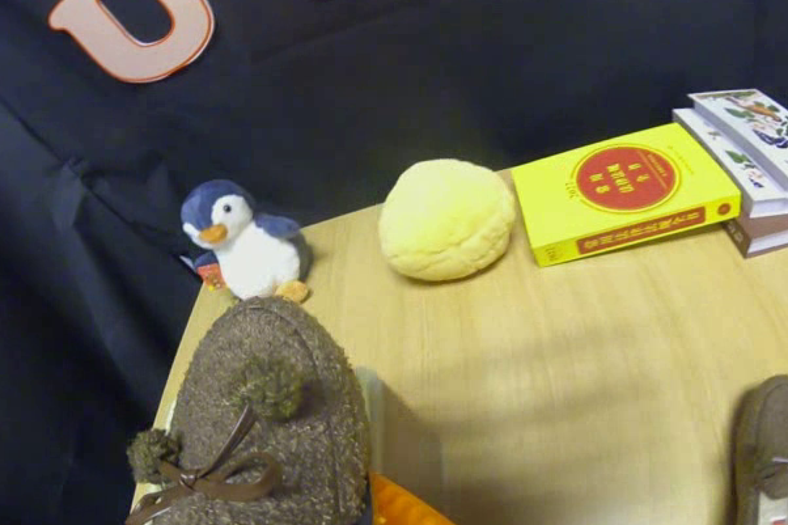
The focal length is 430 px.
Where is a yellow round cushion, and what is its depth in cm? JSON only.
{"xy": [448, 217], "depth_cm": 44.0}
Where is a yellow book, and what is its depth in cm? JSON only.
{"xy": [623, 191], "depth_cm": 40.6}
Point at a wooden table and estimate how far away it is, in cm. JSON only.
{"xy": [597, 377], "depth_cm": 35.4}
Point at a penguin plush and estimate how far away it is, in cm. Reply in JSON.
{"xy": [244, 244], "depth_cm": 56.8}
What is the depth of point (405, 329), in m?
0.50
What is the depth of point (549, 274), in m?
0.45
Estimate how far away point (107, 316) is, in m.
0.85
